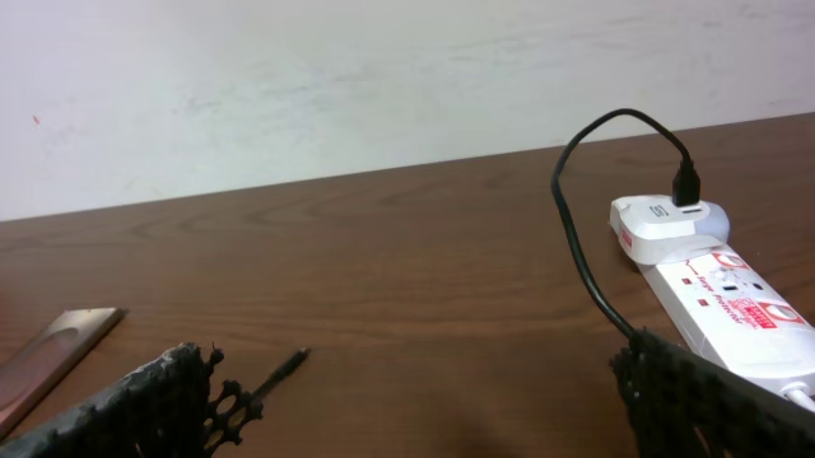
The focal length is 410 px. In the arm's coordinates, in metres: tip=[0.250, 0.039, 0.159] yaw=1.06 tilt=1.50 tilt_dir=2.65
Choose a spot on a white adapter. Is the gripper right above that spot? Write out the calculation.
White adapter: pixel (665, 220)
Spot straight below the gripper: below the picture
Error right in the picture ≈ 0.177 m
Error up in the picture ≈ 0.206 m
Picture right, in the arm's axes = (cos(yaw), sin(yaw)) = (cos(1.06), sin(1.06)) = (0.489, 0.872)
Picture up, in the arm's axes = (-sin(yaw), cos(yaw)) = (-0.872, 0.489)
Move = error right × picture right + error up × picture up = 0.177 × (0.489, 0.872) + 0.206 × (-0.872, 0.489) = (-0.093, 0.255) m
Target = tip + move = (0.250, 0.039) + (-0.093, 0.255) = (0.157, 0.294) m
Distance to move = √((-0.093)² + 0.255²) = 0.271 m
Lined up (within 0.02 m)? 0.271 ≥ 0.02, so no
